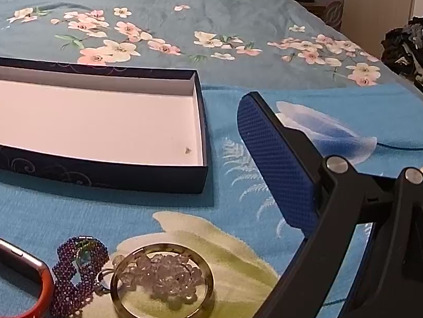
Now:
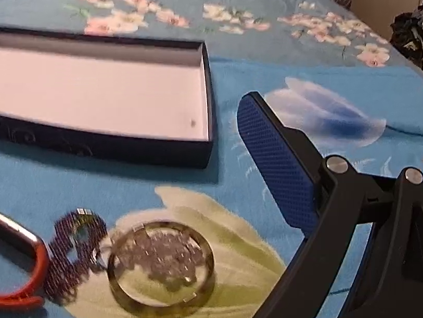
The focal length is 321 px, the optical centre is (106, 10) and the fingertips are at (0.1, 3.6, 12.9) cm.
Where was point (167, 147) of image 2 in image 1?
[163, 173]
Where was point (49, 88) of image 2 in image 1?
[46, 119]
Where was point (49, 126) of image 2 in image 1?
[48, 155]
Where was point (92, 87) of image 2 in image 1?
[88, 118]
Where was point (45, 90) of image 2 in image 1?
[41, 121]
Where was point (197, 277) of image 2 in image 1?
[198, 295]
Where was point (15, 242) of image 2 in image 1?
[20, 268]
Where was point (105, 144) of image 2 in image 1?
[104, 172]
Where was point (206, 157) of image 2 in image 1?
[202, 183]
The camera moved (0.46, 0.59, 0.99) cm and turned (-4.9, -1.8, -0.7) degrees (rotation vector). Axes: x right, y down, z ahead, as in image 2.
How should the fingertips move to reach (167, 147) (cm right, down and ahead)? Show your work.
Same point in image 1: (163, 173)
Lens distortion: too large to triangulate
Estimated depth ≈ 22.6 cm
Right of the camera ≈ 4.7 cm
Down from the camera ≈ 10.4 cm
From the fingertips = (right, down, depth) − fingertips = (4.7, 10.4, 22.6) − (0.1, 3.6, 12.9) = (4.6, 6.8, 9.7) cm
Between the fingers? no
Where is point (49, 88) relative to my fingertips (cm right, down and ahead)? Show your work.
Same point in image 1: (46, 119)
Lens distortion: small
Without the rotation = (46, 119) rotated by (4.9, 1.8, 0.7) degrees = (57, 88)
Disparity in x = 57 − 49 = 8 px, too small to triangulate
Estimated depth ≈ 35.0 cm
Right of the camera ≈ -6.4 cm
Down from the camera ≈ 8.8 cm
From the fingertips = (right, down, depth) − fingertips = (-6.4, 8.8, 35.0) − (0.1, 3.6, 12.9) = (-6.5, 5.2, 22.1) cm
Between the fingers? no
